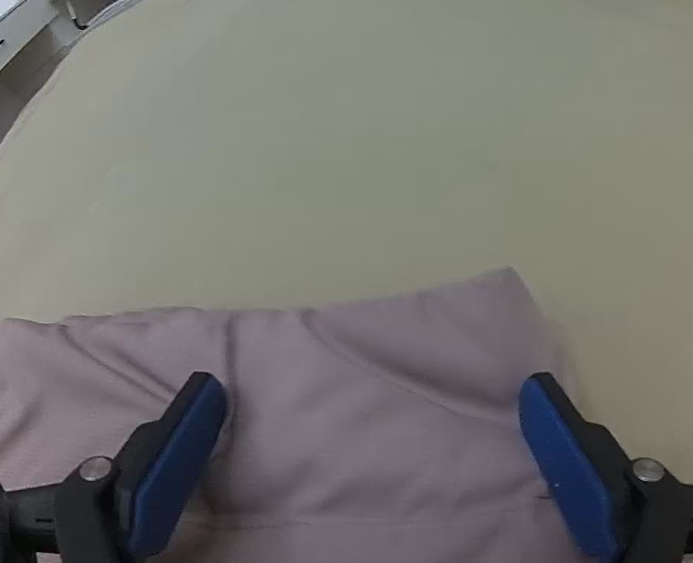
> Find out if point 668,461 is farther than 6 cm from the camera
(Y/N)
Y
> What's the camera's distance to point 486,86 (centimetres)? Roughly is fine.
23
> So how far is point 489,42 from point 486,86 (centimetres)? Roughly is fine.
5
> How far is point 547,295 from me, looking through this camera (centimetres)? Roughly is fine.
16
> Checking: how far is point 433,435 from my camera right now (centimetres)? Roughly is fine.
12
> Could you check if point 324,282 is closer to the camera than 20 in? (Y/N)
Y
